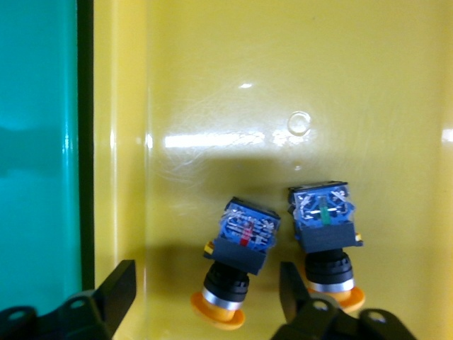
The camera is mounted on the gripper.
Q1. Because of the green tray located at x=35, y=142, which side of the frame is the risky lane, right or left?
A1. left

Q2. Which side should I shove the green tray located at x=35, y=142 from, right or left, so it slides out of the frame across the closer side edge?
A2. right

